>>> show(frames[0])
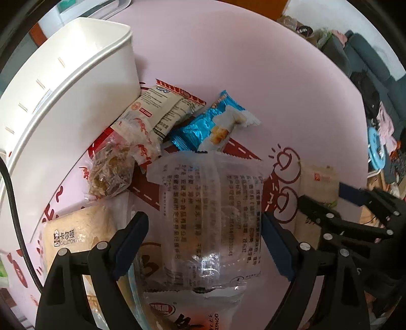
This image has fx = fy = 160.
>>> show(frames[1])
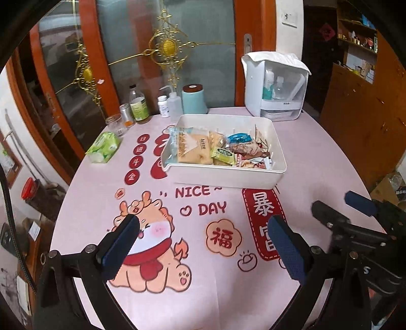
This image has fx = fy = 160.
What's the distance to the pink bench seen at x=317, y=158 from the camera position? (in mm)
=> 454
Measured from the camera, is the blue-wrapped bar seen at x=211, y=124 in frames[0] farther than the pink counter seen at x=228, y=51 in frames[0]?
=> no
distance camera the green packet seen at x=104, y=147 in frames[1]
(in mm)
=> 519
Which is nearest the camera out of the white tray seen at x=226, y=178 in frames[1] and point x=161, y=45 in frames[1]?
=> white tray seen at x=226, y=178 in frames[1]
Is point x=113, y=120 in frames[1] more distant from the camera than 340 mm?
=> yes
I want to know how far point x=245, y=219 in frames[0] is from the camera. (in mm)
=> 92
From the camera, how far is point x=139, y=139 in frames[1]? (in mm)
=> 587
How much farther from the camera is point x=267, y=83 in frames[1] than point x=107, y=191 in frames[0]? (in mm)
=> 395
